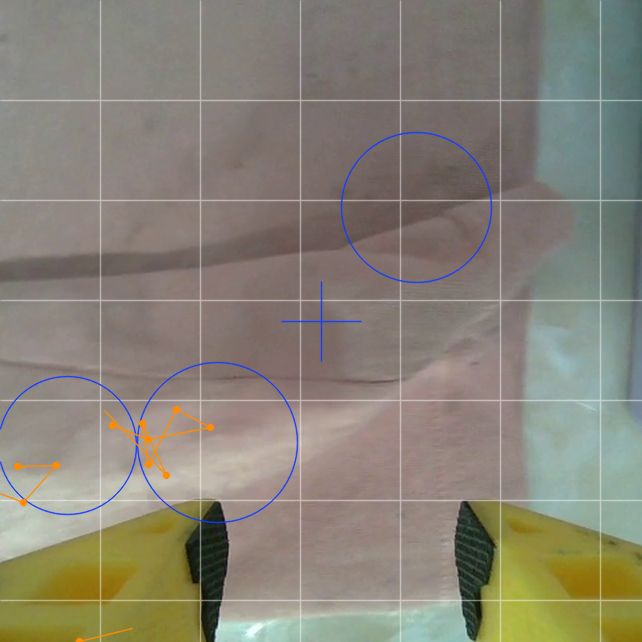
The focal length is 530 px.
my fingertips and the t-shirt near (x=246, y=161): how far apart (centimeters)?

10.2 cm.

